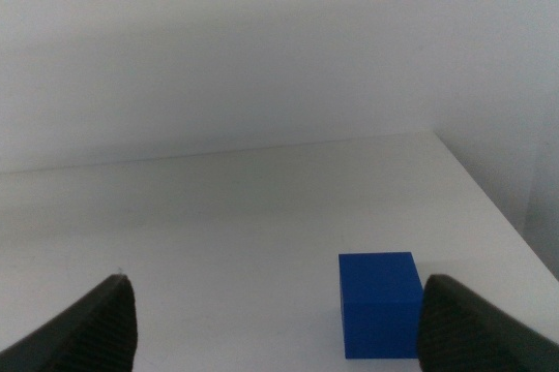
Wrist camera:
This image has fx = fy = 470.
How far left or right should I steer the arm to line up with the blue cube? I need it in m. 0.070 meters right.
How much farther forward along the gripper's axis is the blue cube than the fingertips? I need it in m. 0.144 meters.
